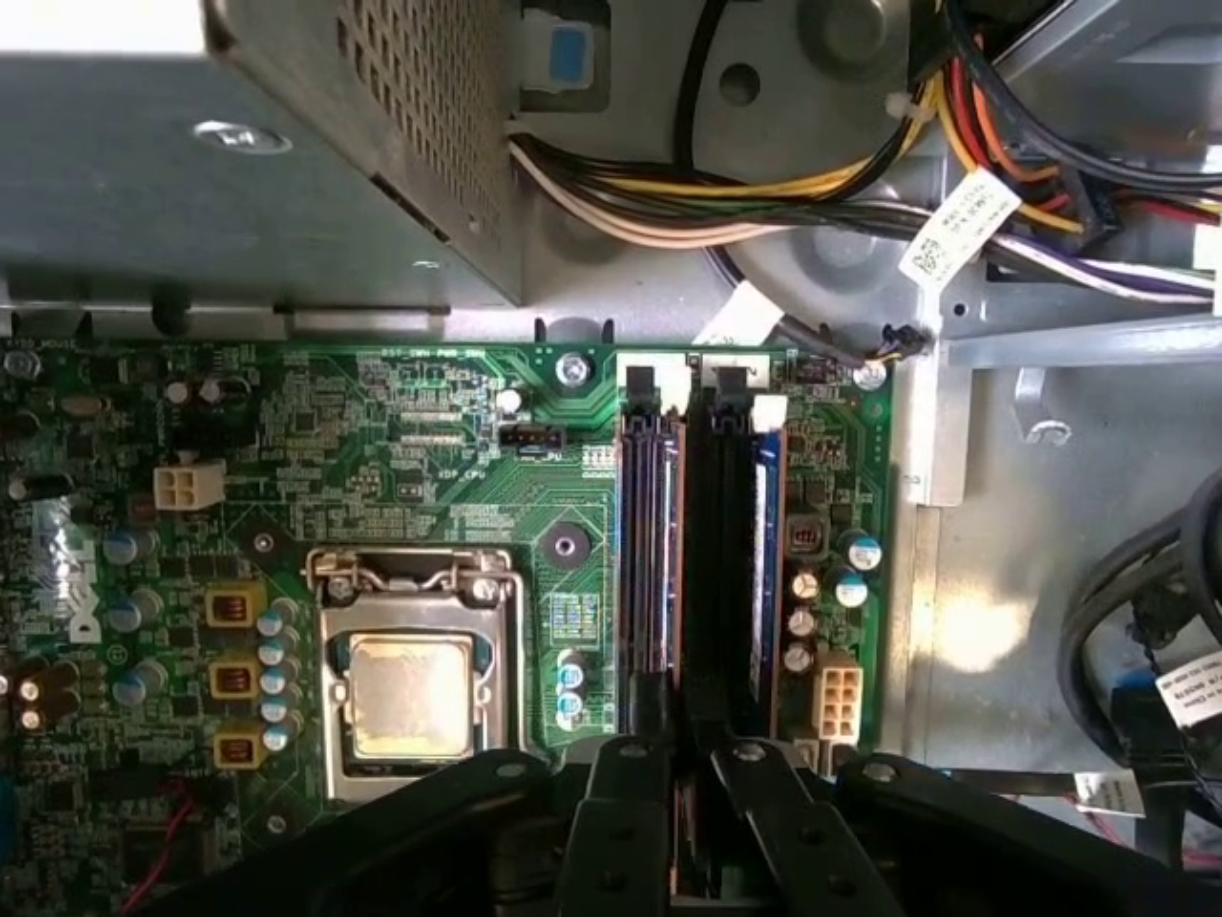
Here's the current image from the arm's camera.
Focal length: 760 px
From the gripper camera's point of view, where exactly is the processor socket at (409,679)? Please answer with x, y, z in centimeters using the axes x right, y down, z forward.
(-5.0, 5.3, 18.7)
